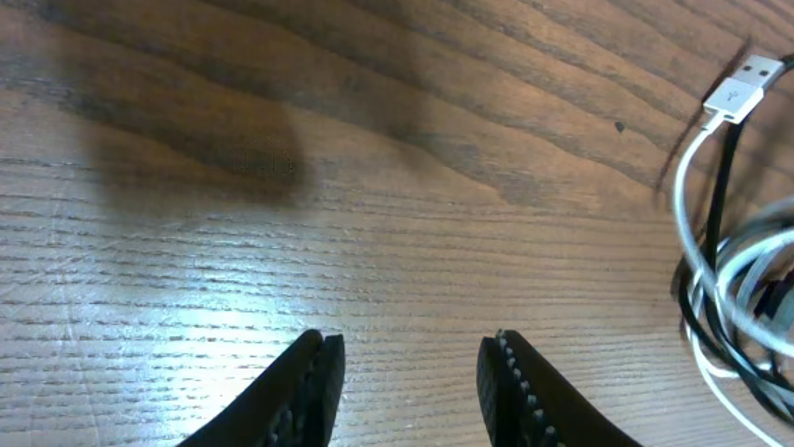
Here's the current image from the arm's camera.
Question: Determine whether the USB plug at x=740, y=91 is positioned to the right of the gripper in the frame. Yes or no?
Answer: yes

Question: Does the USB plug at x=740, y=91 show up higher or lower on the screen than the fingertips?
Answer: higher

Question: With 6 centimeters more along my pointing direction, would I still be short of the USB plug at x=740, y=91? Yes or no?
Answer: yes

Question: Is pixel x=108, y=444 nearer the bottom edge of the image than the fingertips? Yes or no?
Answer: yes

